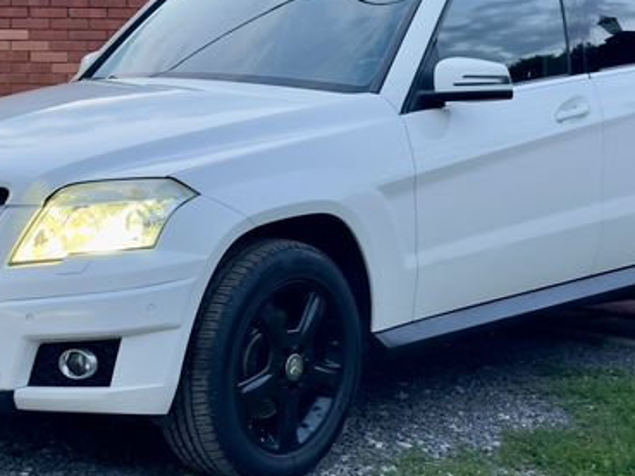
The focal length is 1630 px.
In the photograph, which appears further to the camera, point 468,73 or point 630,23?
point 630,23

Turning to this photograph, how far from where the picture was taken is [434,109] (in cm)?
565

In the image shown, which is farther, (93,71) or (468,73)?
(93,71)

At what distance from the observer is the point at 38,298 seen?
473 cm

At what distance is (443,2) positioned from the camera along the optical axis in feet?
19.3

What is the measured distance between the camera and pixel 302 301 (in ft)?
17.0

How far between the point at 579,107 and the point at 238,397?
6.81ft

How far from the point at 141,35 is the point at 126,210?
1.96m

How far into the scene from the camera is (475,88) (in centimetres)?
556

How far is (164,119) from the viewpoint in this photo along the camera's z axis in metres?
5.26

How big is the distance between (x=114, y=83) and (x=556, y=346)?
241 centimetres

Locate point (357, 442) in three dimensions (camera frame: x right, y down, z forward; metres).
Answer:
(0.14, 0.70, 5.64)

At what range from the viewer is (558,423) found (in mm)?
5948

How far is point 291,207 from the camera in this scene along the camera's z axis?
506 cm

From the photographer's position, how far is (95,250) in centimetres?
478

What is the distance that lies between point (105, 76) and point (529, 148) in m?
1.72

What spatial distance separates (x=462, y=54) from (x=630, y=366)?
1740 mm

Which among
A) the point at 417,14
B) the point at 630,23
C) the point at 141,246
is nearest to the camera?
the point at 141,246

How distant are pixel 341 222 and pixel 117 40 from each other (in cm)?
181

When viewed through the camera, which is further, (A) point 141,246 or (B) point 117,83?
(B) point 117,83

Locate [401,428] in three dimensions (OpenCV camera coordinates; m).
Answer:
(0.30, 0.68, 5.83)

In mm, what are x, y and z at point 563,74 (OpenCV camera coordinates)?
(959, -636, 6348)

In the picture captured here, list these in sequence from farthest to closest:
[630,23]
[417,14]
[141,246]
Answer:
[630,23], [417,14], [141,246]
